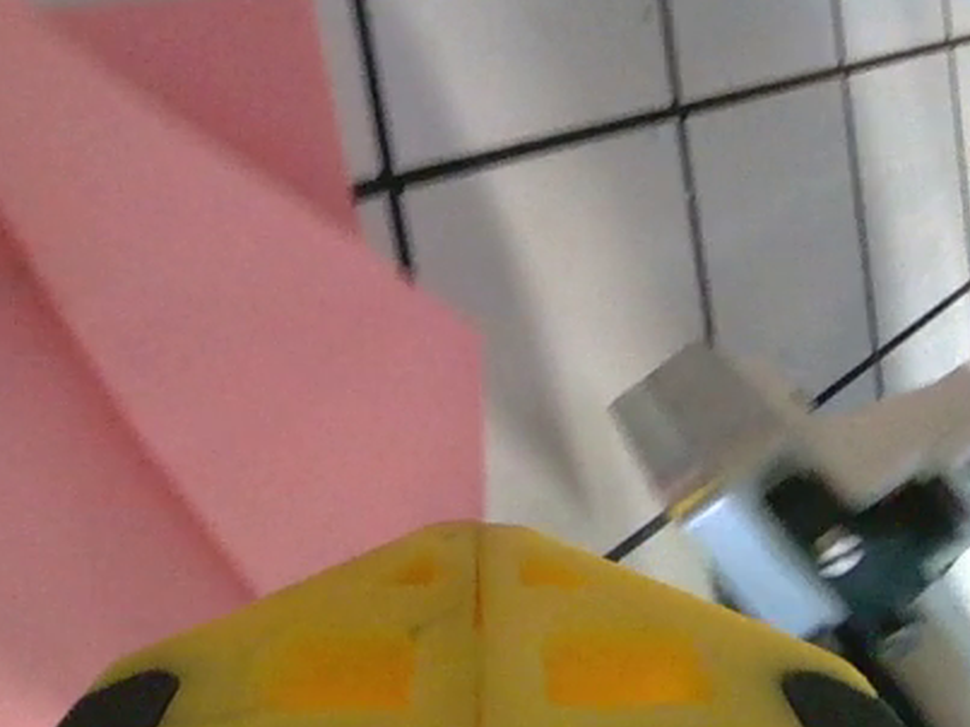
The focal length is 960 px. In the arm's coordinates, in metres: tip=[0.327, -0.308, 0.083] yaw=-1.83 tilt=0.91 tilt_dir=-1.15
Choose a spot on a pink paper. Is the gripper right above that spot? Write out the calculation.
Pink paper: at (56, 367)
Going straight down, the gripper lands at: (128, 467)
Gap right in the picture ~ -0.011 m
Gap up in the picture ~ 0.016 m
Picture right, in the arm's axes = (cos(yaw), sin(yaw)) = (cos(-1.83), sin(-1.83)) = (-0.256, -0.967)
Picture up, in the arm's axes = (-sin(yaw), cos(yaw)) = (0.967, -0.256)
Move = gap right * picture right + gap up * picture up = -0.011 * (-0.256, -0.967) + 0.016 * (0.967, -0.256) = (0.018, 0.007) m
New position = tip + move = (0.327, -0.308) + (0.018, 0.007) = (0.345, -0.301) m
Length of the move = sqrt(0.018**2 + 0.007**2) = 0.019 m
Lined up (within 0.02 m)? 0.019 < 0.02, so yes
